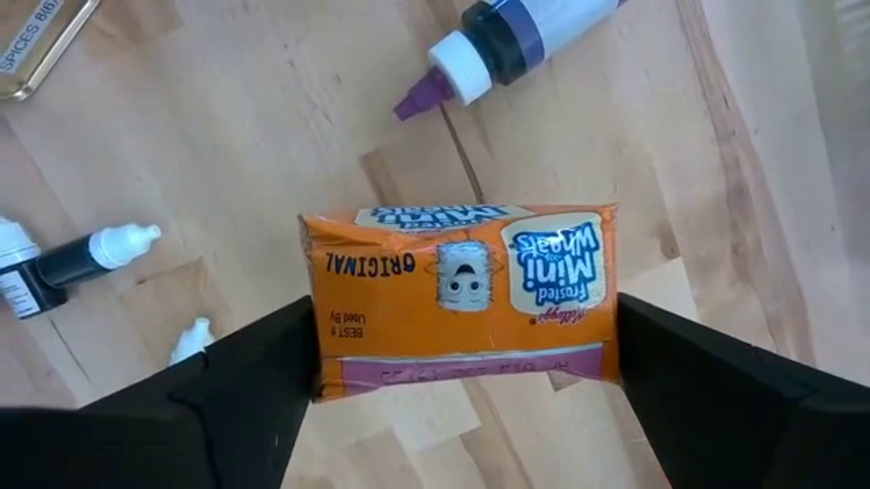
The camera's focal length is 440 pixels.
Q1. What move in the gripper's own frame would carry the fingertips to the orange box at (462, 302)?
A1. left: 0.5 centimeters, up: 1.4 centimeters, back: 1.8 centimeters

